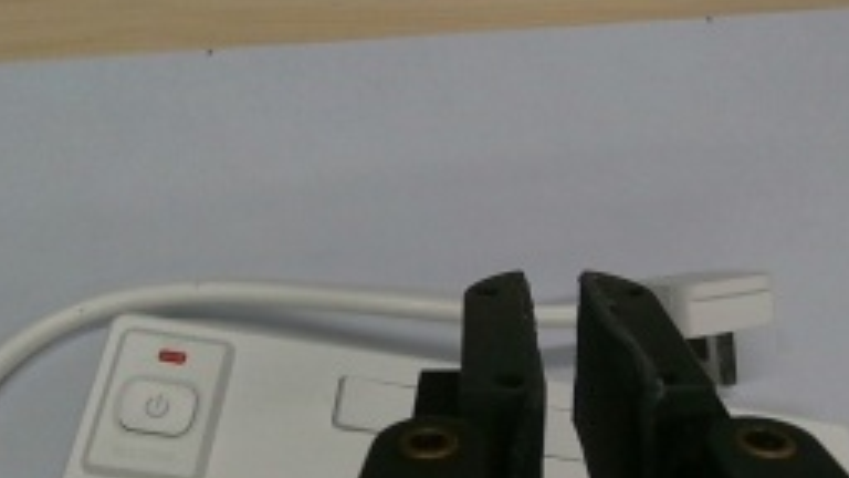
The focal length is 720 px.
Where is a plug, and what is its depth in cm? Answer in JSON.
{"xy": [718, 303], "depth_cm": 21.1}
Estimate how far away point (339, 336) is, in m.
0.223
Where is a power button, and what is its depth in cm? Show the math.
Position in the image: (154, 403)
Edge pixels: (119, 400), (194, 415)
Span in the image = sqrt((194 - 119)^2 + (415 - 400)^2) = 76 px
Physical span: about 1.9 cm
Distance from the camera = focal length * physical span / span in the image = 720 * 1.9 / 76 = 18.0 cm
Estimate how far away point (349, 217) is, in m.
0.238
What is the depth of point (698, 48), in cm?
29.4
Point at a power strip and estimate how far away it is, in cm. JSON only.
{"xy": [233, 419], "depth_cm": 18.4}
